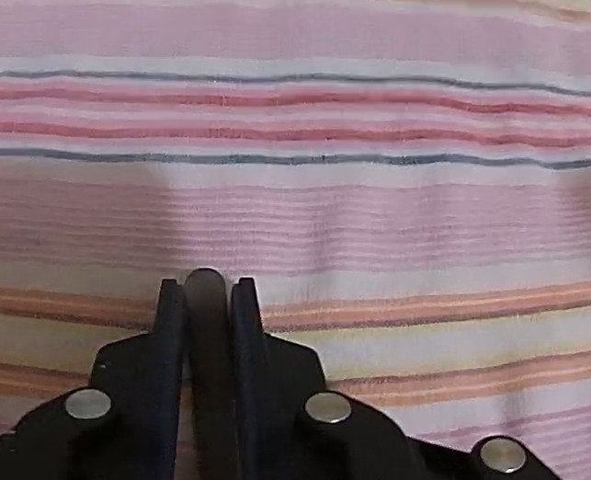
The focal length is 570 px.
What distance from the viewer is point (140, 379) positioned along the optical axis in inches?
3.48

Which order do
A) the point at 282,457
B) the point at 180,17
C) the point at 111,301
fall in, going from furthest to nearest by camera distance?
the point at 180,17 > the point at 111,301 > the point at 282,457

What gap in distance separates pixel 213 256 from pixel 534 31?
15.4 cm

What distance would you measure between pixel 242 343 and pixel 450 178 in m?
0.088

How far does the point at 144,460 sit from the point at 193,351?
51mm

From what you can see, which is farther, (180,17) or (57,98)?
(180,17)

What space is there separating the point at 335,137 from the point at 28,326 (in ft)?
0.318

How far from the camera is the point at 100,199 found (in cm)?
14.1

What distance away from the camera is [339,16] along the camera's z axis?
7.37 inches

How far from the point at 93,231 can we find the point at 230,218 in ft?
0.115

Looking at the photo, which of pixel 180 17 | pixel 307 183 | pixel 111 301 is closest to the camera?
pixel 111 301

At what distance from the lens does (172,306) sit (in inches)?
4.35

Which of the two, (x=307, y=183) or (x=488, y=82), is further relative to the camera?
(x=488, y=82)

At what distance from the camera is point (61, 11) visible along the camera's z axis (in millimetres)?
171

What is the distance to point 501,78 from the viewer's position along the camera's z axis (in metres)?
0.182

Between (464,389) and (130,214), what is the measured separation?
0.309ft

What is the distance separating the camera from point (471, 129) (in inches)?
6.69

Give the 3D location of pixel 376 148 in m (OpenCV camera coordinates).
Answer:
(0.024, -0.026, 0.161)

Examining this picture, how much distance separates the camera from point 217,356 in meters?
0.123

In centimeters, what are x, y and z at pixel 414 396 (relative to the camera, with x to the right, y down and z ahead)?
(2.9, 3.7, 12.9)

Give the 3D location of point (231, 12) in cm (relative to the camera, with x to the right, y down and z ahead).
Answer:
(-2.1, -7.7, 18.1)

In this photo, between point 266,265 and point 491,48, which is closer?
point 266,265

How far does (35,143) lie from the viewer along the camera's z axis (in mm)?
145
